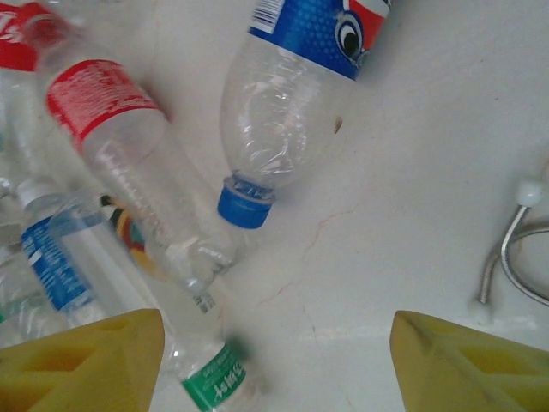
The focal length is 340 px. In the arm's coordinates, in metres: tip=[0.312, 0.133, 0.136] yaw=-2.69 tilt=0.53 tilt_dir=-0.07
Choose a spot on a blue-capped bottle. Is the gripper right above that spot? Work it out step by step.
Blue-capped bottle: pixel (274, 112)
Spot straight below the gripper: (369, 224)
Gap right in the image ≈ -0.035 m
Gap up in the image ≈ 0.063 m
Image right, in the arm's axes = (cos(yaw), sin(yaw)) = (cos(-2.69), sin(-2.69)) = (-0.900, -0.436)
Image up, in the arm's axes = (-sin(yaw), cos(yaw)) = (0.436, -0.900)
Move = gap right × image right + gap up × image up = -0.035 × (-0.900, -0.436) + 0.063 × (0.436, -0.900) = (0.059, -0.041) m
Target = tip + move = (0.312, 0.133) + (0.059, -0.041) = (0.371, 0.092) m
Length of the move = √(0.059² + (-0.041)²) = 0.072 m
Lined up (within 0.02 m)? 0.072 ≥ 0.02, so no
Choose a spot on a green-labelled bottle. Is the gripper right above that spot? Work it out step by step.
Green-labelled bottle: pixel (210, 378)
Spot straight below the gripper: (369, 224)
Gap right in the image ≈ -0.091 m
Gap up in the image ≈ -0.112 m
Image right, in the arm's axes = (cos(yaw), sin(yaw)) = (cos(-2.69), sin(-2.69)) = (-0.900, -0.436)
Image up, in the arm's axes = (-sin(yaw), cos(yaw)) = (0.436, -0.900)
Move = gap right × image right + gap up × image up = -0.091 × (-0.900, -0.436) + (-0.112) × (0.436, -0.900) = (0.033, 0.140) m
Target = tip + move = (0.312, 0.133) + (0.033, 0.140) = (0.345, 0.273) m
Length of the move = √(0.033² + 0.140²) = 0.144 m
Lined up (within 0.02 m)? 0.144 ≥ 0.02, so no
